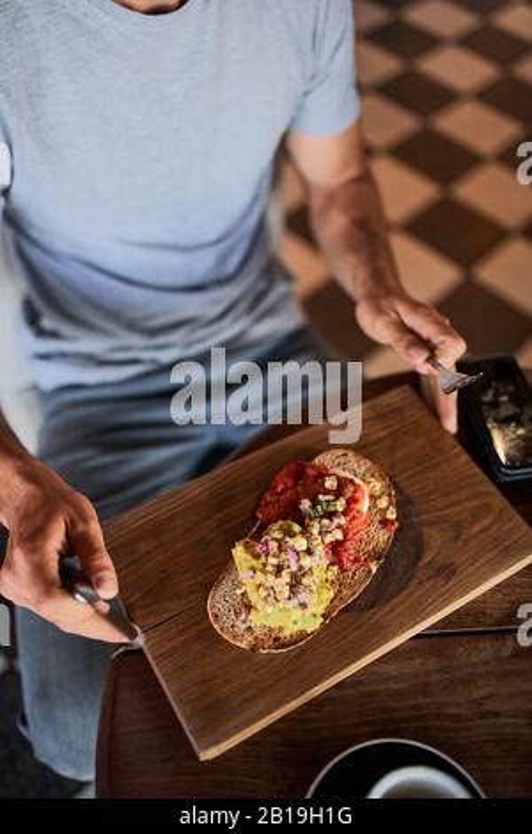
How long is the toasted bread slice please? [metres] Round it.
0.20
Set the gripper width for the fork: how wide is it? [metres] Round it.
0.02
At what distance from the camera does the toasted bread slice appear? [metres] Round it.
1.05
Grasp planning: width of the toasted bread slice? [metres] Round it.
0.11
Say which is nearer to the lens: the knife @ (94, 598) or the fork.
knife
